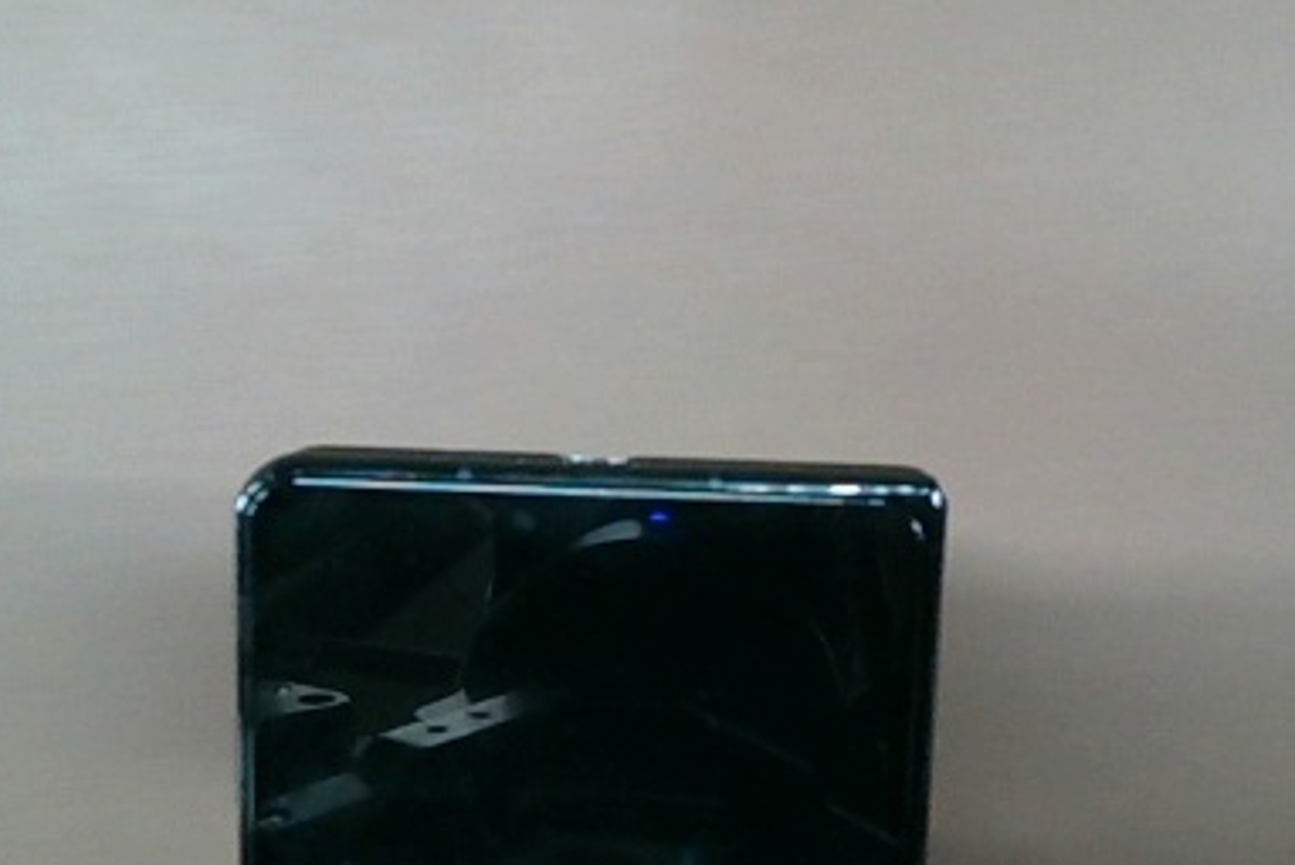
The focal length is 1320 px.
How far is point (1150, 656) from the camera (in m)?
0.22
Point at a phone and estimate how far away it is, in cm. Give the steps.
Pixel: (584, 714)
Edge pixels: (245, 856), (923, 856)
Apparent span = 923 - 245 = 678 px
Real span: about 6.9 cm
Depth = focal length * real span / apparent span = 1320 * 6.9 / 678 = 13.4 cm
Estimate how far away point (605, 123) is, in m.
0.20
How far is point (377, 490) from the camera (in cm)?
13.0
